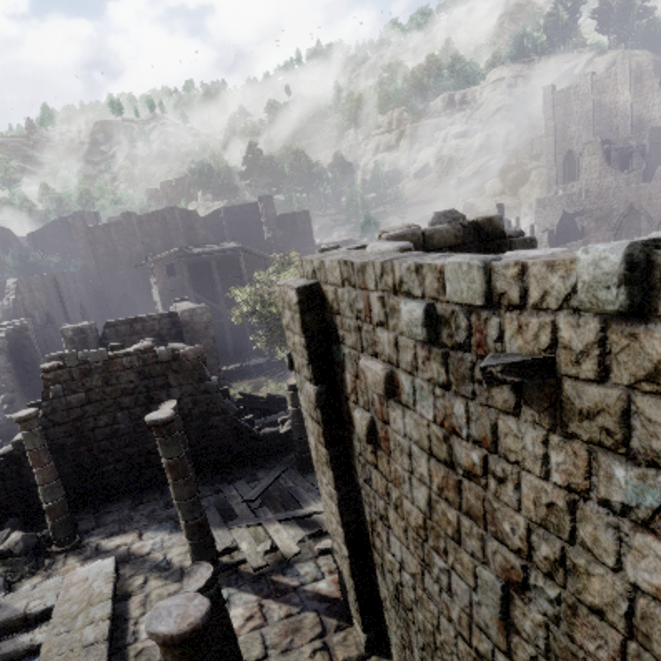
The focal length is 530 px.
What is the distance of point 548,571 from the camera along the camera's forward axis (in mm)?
3901

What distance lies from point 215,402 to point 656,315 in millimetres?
16132

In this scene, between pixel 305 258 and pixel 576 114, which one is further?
pixel 576 114

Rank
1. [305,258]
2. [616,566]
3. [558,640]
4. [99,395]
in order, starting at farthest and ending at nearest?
[99,395] > [305,258] > [558,640] > [616,566]

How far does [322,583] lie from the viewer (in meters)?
11.0

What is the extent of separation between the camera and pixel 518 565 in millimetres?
4274

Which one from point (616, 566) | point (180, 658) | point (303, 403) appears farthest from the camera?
point (303, 403)

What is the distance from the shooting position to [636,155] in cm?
6412

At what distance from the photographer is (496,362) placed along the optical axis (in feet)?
12.1

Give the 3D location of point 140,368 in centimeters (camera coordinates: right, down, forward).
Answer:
(-600, 129, 1684)

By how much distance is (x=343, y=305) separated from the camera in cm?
704

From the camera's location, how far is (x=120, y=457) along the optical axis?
16.9m

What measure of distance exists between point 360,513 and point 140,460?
11.0 metres

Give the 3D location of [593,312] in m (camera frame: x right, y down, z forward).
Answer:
(1.48, -0.09, 3.01)

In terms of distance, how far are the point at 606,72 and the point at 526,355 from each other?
74.8 metres

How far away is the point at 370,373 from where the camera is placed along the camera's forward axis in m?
6.36

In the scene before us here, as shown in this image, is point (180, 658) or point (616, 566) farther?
point (180, 658)

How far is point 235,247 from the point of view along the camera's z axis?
4351 cm

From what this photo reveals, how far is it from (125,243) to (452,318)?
2215 inches

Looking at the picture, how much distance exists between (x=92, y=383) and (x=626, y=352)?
53.6 feet

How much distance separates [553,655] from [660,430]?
2.41m

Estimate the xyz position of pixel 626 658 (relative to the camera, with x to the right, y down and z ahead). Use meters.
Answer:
(1.93, 2.14, 3.24)

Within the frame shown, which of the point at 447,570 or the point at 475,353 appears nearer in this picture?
the point at 475,353
